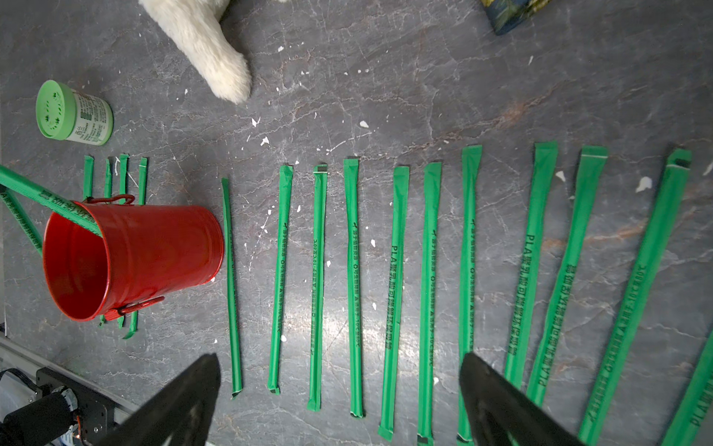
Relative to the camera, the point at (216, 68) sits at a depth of 24.7 cm.
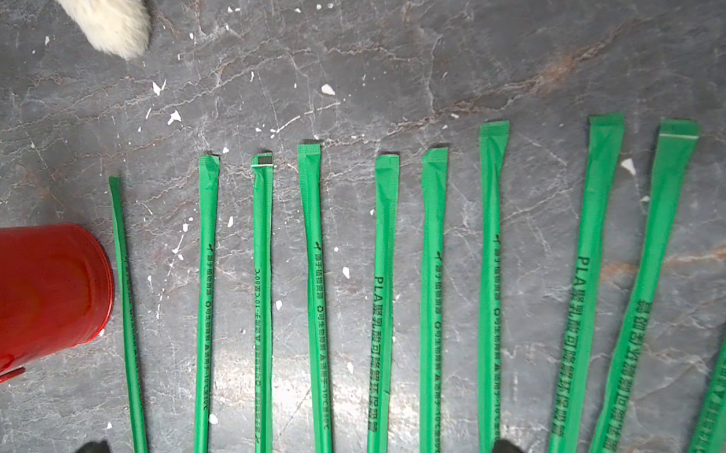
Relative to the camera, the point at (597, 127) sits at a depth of 21.4 cm.
